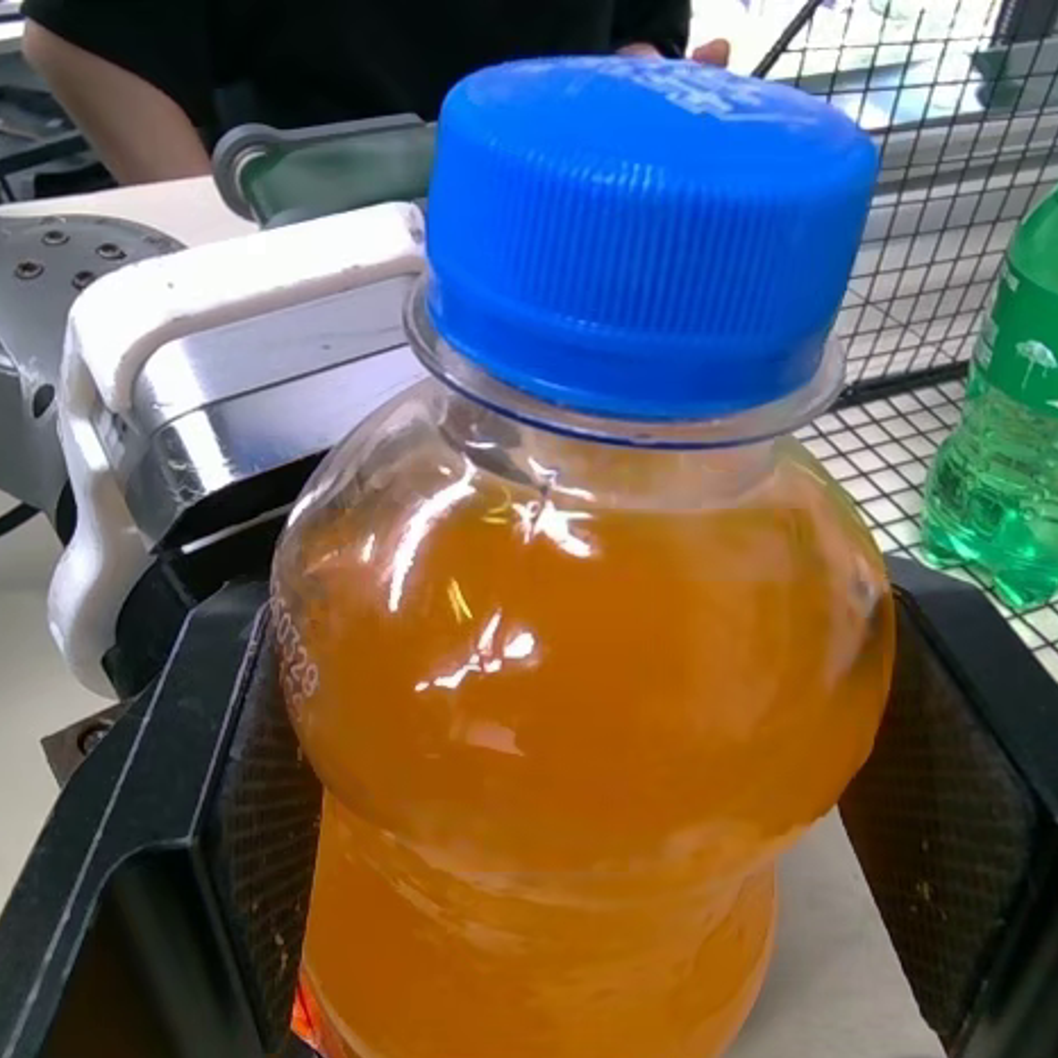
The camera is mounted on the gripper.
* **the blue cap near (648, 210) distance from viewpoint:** 2 inches
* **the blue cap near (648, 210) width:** 1 inch
